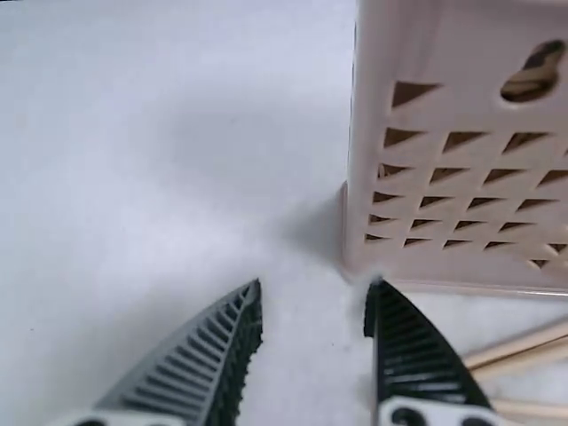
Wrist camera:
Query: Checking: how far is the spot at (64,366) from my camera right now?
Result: roughly 19.7 centimeters
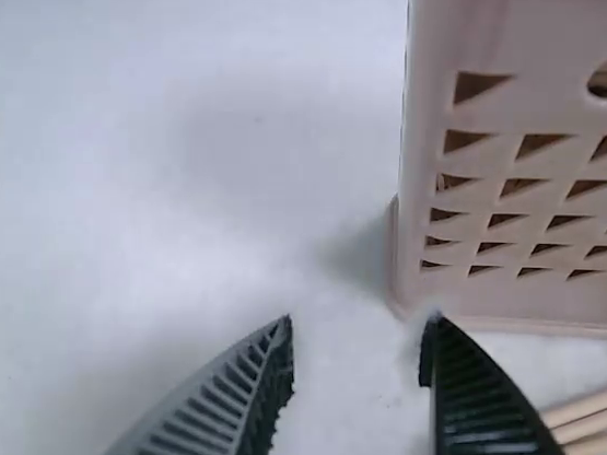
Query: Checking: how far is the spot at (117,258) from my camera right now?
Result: roughly 23.7 centimeters
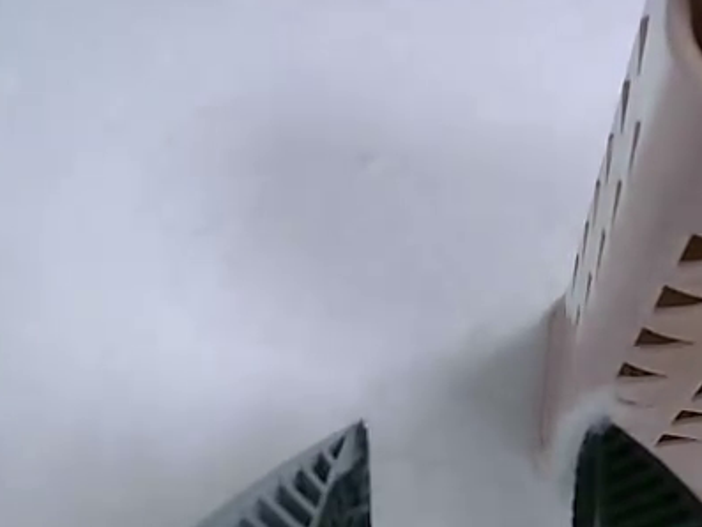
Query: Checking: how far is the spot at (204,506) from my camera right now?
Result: roughly 23.3 centimeters
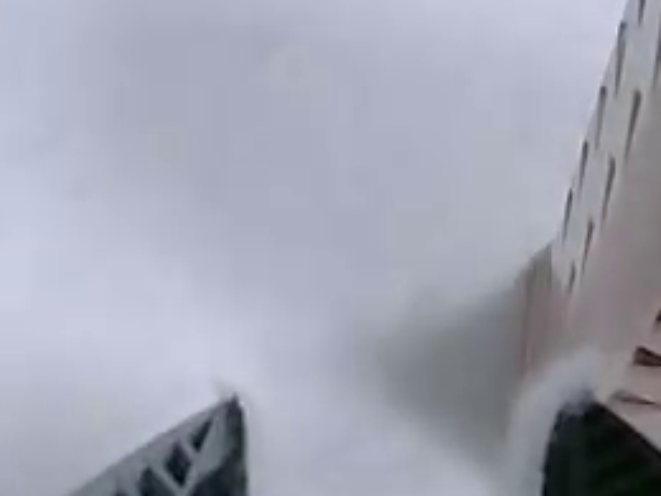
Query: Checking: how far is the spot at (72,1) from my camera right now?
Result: roughly 31.1 centimeters
